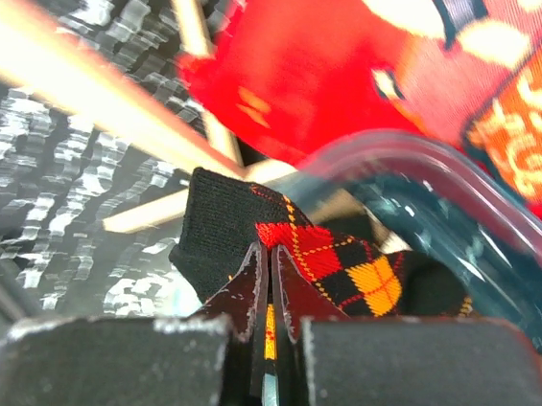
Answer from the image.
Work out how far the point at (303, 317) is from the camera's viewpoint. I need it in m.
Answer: 0.076 m
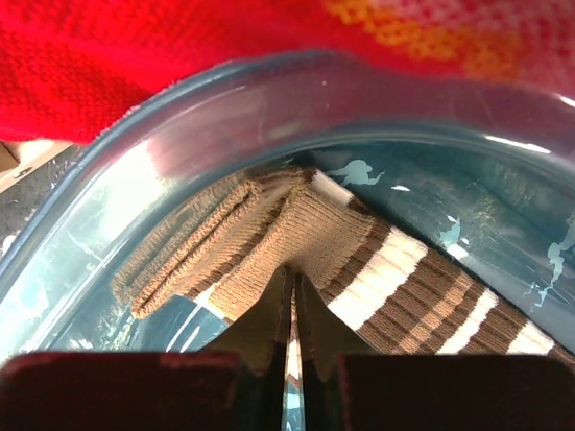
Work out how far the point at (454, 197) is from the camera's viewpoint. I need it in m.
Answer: 0.138 m
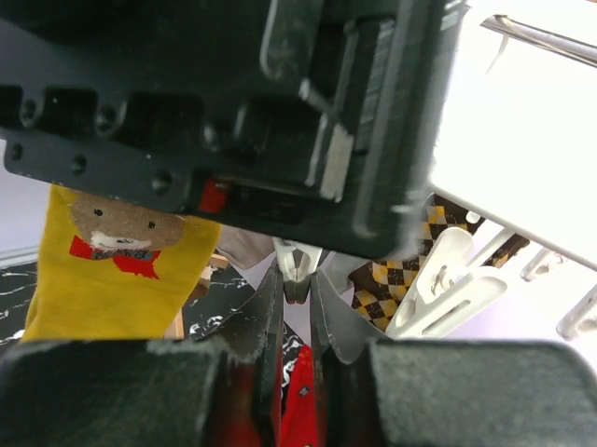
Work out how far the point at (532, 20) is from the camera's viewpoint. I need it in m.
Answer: 0.238 m
